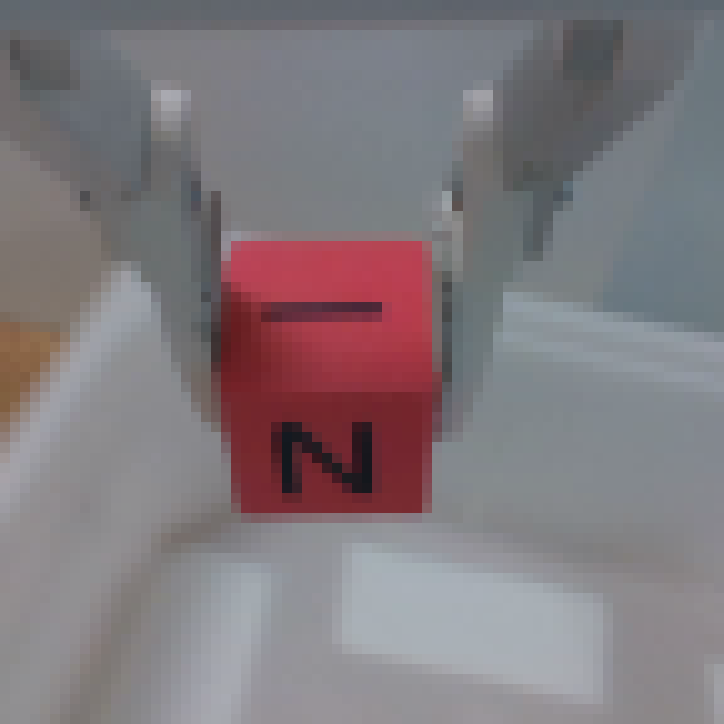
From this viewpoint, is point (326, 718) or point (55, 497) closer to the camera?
point (55, 497)

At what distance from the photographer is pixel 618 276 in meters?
0.45

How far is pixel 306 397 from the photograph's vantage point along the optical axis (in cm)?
17.4

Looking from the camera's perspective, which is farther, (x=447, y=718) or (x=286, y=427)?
(x=447, y=718)

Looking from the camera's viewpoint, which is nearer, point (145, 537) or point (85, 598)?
point (85, 598)

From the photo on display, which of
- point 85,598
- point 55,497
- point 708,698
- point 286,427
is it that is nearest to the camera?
point 286,427

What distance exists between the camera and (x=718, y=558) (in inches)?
16.36

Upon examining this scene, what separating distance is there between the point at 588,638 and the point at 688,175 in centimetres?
18.6

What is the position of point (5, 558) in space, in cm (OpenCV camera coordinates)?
(-8.7, 4.8, 25.9)

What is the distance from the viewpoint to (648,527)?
16.21 inches

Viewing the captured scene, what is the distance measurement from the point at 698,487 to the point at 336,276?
0.841 ft

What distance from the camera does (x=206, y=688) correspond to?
0.34 metres

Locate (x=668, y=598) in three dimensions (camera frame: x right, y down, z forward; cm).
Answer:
(11.9, 9.2, 41.5)

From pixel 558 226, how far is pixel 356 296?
0.858ft

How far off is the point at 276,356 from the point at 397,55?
0.24 m

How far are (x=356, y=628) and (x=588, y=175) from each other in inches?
7.69

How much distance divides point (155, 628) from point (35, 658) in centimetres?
6.1

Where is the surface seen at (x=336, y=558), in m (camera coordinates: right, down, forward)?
(-0.009, 0.074, 0.398)

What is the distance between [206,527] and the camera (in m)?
0.40

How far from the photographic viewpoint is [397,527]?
1.373ft

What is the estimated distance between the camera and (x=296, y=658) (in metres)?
0.36

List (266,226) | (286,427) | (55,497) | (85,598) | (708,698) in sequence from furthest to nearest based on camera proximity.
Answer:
1. (266,226)
2. (708,698)
3. (85,598)
4. (55,497)
5. (286,427)

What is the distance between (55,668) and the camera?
0.32 meters
